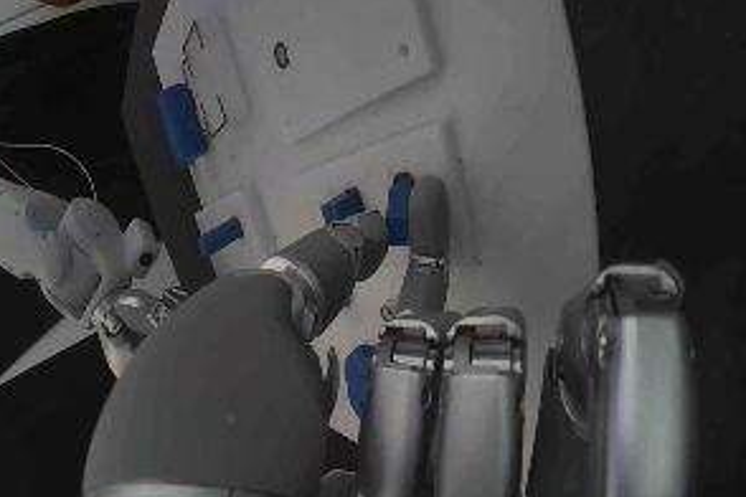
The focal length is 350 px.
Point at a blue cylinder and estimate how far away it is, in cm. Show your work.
Position in the image: (176, 105)
Opposite edges: (171, 86), (193, 161)
Size in pixels = √((193 − 171)² + (161 − 86)²) = 78 px
Real size ≈ 6.1 cm
Distance = focal length × real size ÷ size in pixels = 350 × 6.1 ÷ 78 = 27.4 cm
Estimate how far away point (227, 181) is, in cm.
30.4
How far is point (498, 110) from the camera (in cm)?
11.3
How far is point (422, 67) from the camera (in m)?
0.121
